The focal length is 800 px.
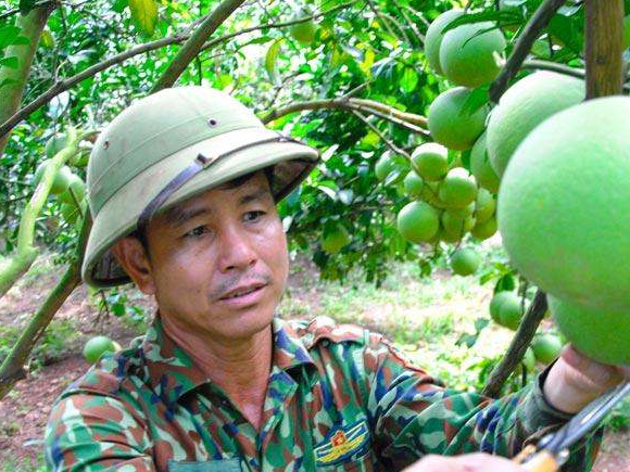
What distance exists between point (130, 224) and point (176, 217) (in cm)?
9

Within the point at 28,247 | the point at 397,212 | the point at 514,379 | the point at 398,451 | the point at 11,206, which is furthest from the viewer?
the point at 11,206

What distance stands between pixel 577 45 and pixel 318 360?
3.55ft

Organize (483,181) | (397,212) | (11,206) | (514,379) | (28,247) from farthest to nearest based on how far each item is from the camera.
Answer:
(11,206) > (397,212) > (514,379) > (28,247) > (483,181)

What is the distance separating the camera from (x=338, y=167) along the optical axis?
3.69m

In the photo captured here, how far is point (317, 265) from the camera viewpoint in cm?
441

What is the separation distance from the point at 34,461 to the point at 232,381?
346 cm

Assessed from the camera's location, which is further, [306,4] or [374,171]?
[306,4]

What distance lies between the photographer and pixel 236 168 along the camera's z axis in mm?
1650

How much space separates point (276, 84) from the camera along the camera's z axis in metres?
4.85

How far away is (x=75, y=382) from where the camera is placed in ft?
5.62

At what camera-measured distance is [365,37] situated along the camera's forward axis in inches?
141

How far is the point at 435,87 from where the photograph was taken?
3492 millimetres

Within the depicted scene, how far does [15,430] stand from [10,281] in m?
3.04

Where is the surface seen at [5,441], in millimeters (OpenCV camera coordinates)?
(-1933, 1295, 5204)

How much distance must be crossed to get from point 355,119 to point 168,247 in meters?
2.07

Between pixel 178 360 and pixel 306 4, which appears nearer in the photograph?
pixel 178 360

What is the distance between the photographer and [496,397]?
2002mm

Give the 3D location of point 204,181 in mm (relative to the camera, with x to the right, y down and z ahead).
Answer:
(-216, -106, 1621)

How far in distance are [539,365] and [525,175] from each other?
8.80ft

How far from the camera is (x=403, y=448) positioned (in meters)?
1.85

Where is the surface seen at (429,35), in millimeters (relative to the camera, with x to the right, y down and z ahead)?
(283, -493, 1976)

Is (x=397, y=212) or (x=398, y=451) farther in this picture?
(x=397, y=212)
